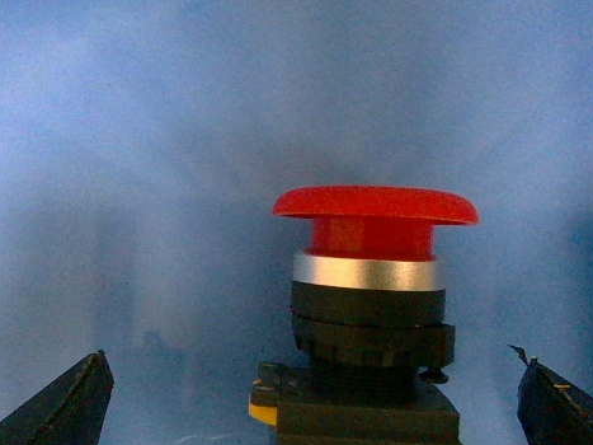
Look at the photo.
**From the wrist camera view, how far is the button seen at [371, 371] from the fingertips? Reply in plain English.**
1.8 cm from the fingertips.

